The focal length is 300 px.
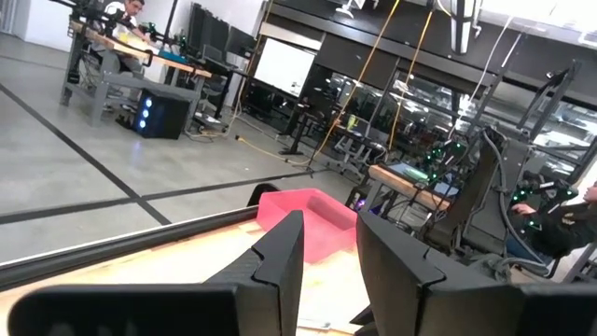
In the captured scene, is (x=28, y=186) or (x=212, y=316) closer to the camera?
(x=212, y=316)

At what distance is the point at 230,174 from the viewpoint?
3.161m

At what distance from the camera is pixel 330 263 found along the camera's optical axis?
64.7 cm

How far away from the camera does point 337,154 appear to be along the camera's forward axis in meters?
4.863

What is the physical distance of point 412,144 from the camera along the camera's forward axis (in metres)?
4.144

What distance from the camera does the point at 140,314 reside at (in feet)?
0.119

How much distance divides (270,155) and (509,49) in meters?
3.364

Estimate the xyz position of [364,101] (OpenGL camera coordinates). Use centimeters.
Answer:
(90.6, 100.7, -437.5)

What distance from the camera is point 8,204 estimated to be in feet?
5.104

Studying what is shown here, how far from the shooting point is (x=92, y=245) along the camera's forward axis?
0.409m

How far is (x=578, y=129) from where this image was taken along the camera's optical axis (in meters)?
3.513

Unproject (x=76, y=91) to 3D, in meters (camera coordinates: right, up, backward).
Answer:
(-2.234, 0.784, -2.973)

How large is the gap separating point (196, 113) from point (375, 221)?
4337mm

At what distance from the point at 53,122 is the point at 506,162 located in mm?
3312

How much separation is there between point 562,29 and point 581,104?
0.888m

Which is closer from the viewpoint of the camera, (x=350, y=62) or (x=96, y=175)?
(x=96, y=175)

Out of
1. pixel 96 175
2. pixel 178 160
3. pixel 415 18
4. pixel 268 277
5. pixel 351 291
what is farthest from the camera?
pixel 415 18

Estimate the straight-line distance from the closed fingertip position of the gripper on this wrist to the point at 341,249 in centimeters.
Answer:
64.9

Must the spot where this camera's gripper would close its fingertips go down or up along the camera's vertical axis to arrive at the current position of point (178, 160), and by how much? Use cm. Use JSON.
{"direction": "up", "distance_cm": 12.5}

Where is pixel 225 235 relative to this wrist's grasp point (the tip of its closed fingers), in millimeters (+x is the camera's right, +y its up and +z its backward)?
(-159, -107, -479)

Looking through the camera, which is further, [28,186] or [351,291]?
[28,186]

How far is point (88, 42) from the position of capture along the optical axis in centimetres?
297.7

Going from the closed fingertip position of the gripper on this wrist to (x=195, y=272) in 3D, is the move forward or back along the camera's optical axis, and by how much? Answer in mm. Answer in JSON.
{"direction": "forward", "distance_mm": 352}

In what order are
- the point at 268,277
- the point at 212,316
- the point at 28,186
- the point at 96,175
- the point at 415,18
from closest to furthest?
the point at 212,316
the point at 268,277
the point at 28,186
the point at 96,175
the point at 415,18

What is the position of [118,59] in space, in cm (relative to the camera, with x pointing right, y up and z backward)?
(-178.0, 108.6, -291.6)

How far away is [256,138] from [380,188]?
303.3cm

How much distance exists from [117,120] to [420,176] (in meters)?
3.134
